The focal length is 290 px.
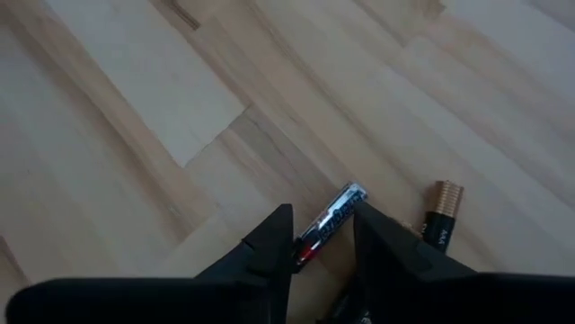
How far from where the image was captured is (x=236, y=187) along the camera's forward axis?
0.133m

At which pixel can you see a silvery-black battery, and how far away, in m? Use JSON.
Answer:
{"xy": [331, 219], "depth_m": 0.116}

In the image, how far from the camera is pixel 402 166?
0.123 metres

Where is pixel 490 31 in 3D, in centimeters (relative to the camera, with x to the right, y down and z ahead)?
(8.7, -5.8, 12.6)

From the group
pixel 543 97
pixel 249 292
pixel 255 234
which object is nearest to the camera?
pixel 249 292

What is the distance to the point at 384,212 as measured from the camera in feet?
0.396

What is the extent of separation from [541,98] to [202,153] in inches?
5.77

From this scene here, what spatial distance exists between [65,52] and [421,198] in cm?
19.8

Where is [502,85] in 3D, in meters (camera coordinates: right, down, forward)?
(0.089, -0.033, 0.122)

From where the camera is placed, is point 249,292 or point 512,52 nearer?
point 249,292

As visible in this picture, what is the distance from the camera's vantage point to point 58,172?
0.149m

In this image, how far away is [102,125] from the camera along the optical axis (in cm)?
15.0

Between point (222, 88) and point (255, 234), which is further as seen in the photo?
point (222, 88)

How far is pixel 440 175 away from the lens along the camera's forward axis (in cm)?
12.0

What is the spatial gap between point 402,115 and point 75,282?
12.3cm

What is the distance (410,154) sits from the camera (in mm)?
123

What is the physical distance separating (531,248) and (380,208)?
0.187 ft

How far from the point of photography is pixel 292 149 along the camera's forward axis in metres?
0.132
